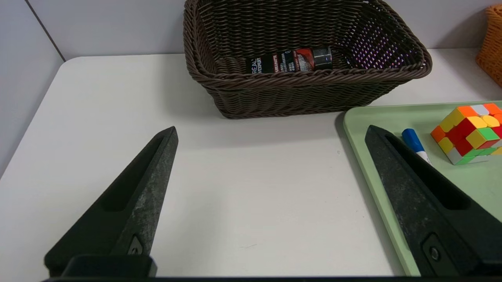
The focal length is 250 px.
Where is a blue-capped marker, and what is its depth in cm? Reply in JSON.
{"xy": [410, 137], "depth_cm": 33.5}
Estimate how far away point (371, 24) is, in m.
0.392
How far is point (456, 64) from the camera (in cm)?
47.5
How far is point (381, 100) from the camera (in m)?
0.400
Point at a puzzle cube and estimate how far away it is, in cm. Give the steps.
Location: (466, 135)
Opposite edges: (464, 106), (470, 162)
Span in pixels = √((470 − 464)² + (162 − 106)²) = 56 px
Real span ≈ 7.4 cm
Distance from the camera = focal length × real span ÷ span in pixels = 250 × 7.4 ÷ 56 = 33.0 cm
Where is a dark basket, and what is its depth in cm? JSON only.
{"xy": [236, 29], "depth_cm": 40.3}
